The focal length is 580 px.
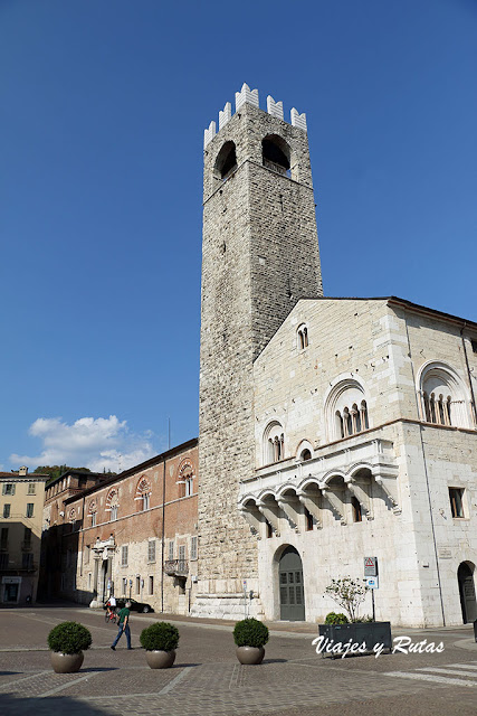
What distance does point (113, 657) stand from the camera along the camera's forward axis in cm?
1559

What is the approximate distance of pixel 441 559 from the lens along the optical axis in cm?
1977

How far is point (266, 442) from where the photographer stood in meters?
28.5

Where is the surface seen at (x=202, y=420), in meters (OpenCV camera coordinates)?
(-2.09, 3.63, 33.81)

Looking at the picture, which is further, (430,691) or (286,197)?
(286,197)

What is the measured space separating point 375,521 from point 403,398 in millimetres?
4592

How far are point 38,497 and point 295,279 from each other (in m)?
39.3

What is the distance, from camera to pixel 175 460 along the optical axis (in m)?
39.2

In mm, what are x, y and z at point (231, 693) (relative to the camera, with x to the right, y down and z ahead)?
(-112, 5608, 9680)

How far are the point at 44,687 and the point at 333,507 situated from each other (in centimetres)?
1445

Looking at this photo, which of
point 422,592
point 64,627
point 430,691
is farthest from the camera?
point 422,592

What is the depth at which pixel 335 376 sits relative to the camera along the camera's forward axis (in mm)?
24656

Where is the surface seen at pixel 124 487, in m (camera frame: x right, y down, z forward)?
(-9.51, 10.77, 48.22)

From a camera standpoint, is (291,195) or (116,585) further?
(116,585)

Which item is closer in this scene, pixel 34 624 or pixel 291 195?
pixel 34 624

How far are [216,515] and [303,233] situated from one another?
17.6 metres

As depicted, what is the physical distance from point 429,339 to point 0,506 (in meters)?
49.3

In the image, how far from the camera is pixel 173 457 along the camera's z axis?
130ft

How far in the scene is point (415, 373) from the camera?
22.2 meters

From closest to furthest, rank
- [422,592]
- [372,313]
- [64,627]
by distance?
1. [64,627]
2. [422,592]
3. [372,313]

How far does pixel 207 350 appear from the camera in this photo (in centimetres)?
3466

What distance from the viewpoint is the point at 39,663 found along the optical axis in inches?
551

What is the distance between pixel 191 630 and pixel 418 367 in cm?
1431
